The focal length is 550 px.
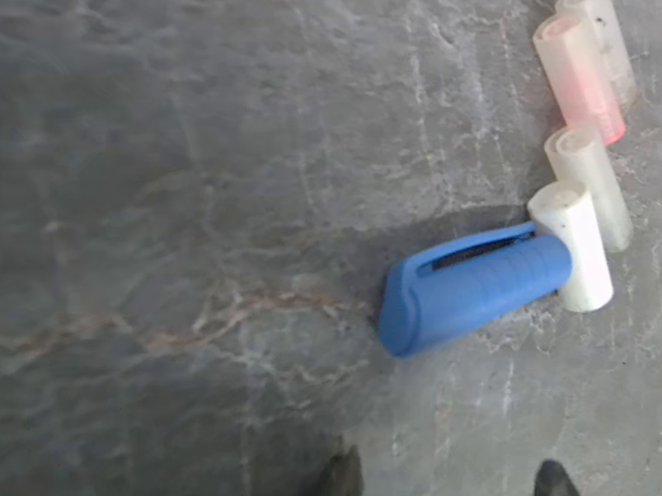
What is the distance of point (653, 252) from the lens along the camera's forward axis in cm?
19.3

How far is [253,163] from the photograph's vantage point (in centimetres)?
8.8

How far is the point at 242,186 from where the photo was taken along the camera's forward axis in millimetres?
87

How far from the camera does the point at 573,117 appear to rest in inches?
5.52

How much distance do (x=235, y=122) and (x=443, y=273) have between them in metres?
0.049

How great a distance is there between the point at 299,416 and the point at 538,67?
3.98 inches

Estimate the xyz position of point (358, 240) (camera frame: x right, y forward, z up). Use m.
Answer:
(0.006, 0.102, 0.002)

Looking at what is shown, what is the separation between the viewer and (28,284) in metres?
0.072

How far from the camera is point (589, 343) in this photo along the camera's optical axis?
16.2cm

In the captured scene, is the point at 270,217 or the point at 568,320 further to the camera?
the point at 568,320

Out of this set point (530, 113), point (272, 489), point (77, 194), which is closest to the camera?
point (77, 194)

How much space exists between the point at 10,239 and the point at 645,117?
197 millimetres

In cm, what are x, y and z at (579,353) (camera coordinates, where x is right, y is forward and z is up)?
(7.4, 15.8, -2.9)

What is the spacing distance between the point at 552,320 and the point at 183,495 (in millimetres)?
101

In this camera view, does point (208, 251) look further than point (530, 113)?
No

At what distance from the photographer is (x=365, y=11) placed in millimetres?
99

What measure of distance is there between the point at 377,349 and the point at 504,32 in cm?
7.8

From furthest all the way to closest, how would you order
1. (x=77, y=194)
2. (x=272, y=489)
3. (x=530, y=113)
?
1. (x=530, y=113)
2. (x=272, y=489)
3. (x=77, y=194)

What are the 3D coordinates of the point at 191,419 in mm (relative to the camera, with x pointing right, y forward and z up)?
(-18, 86, -22)

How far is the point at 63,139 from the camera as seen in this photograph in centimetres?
7.2

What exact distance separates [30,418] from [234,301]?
27 millimetres

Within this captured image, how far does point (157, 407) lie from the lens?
0.270 feet
